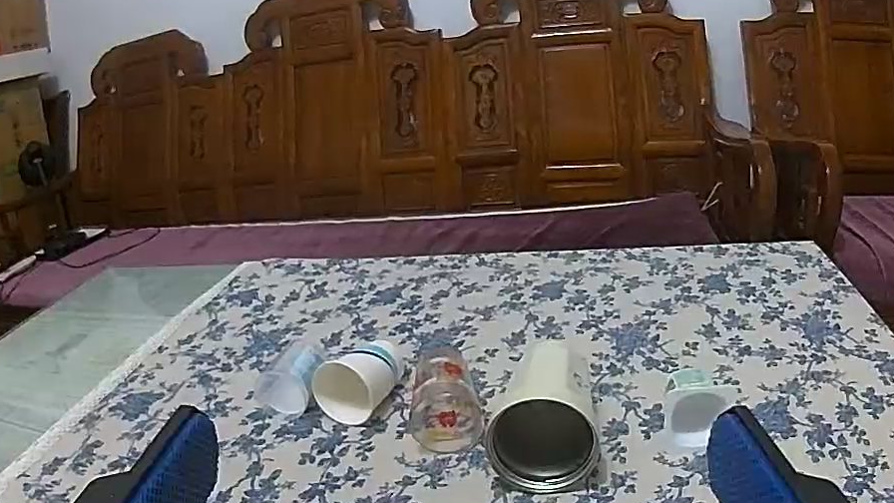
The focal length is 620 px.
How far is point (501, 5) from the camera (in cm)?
158.3
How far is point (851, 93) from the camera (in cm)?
137.3
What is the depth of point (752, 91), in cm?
145.9
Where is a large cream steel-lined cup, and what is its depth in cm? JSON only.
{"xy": [541, 429], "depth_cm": 49.7}
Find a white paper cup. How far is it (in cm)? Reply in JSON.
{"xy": [352, 384], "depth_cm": 58.6}
